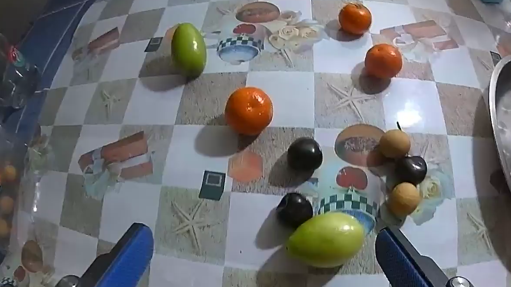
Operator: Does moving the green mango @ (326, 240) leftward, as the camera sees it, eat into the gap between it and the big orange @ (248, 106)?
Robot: yes
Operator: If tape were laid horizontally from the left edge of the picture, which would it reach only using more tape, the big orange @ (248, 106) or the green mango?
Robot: the green mango
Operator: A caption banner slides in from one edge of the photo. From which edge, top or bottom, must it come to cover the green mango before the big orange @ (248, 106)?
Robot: bottom
